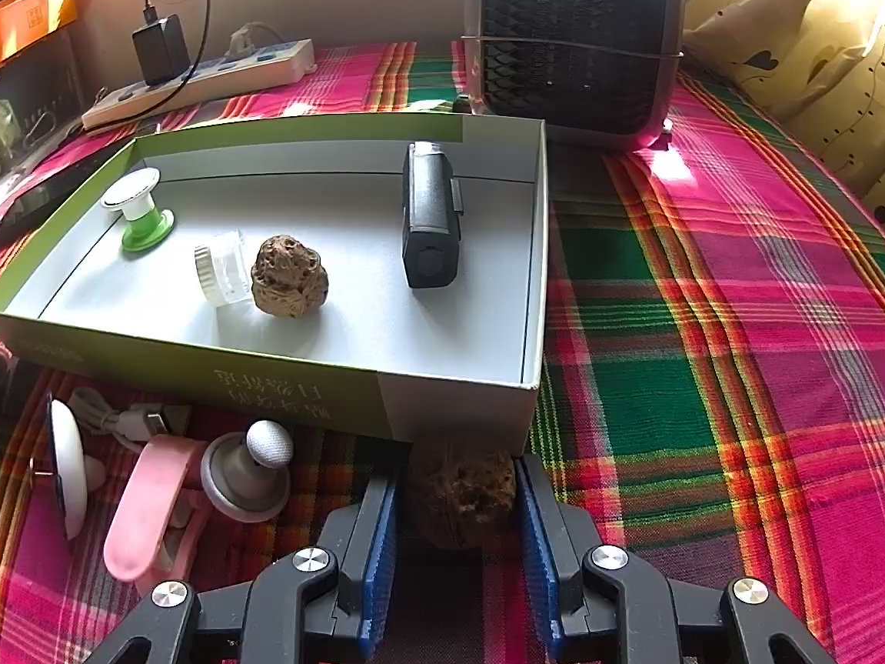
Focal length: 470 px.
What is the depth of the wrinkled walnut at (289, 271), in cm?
16.0
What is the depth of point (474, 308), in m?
0.17
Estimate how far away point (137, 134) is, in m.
0.29
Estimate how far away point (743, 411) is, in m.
0.14
